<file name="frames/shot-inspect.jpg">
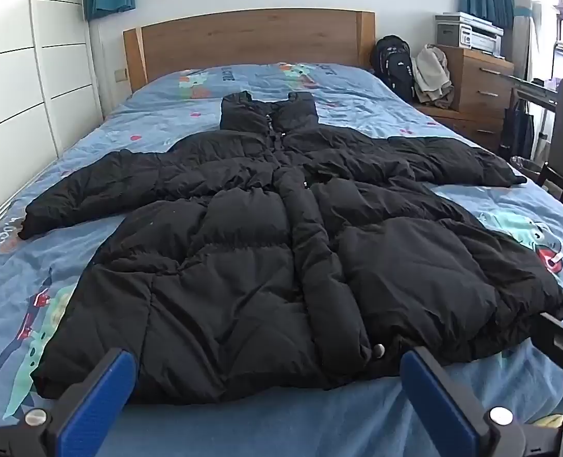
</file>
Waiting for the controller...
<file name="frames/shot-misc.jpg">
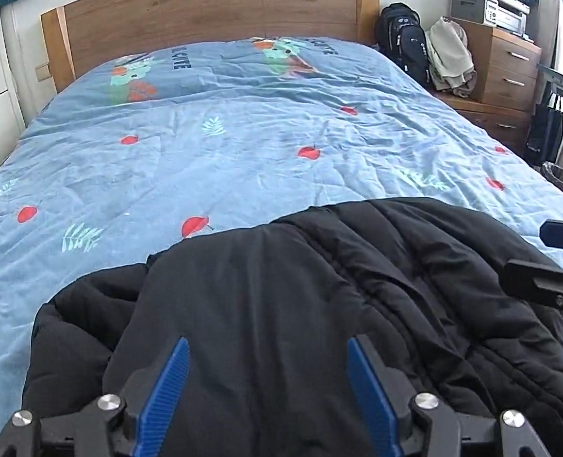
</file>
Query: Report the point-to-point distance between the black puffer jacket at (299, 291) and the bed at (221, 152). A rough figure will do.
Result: Approximately 456 mm.
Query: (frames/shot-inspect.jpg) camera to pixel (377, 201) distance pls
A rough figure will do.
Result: Approximately 407 mm.
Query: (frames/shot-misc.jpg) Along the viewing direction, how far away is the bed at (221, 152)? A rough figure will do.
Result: Approximately 582 mm.
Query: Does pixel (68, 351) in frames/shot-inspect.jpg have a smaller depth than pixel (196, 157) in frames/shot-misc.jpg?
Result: Yes.
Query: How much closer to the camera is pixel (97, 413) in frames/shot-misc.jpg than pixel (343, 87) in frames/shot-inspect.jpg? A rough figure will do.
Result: 1396 mm.
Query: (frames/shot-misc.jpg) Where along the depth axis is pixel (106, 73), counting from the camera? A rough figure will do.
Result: Approximately 986 mm.
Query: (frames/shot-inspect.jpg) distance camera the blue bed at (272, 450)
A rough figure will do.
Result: Approximately 220 mm.
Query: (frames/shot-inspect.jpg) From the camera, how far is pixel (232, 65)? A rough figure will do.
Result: Approximately 1729 mm.
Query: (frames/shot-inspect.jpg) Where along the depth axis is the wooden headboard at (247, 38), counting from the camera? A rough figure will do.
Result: Approximately 1704 mm.
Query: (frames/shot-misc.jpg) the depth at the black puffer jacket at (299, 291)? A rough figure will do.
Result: Approximately 182 mm.
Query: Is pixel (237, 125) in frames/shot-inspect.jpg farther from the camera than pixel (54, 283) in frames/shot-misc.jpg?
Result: Yes.
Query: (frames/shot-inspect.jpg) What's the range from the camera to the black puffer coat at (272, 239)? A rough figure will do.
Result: Approximately 373 mm.
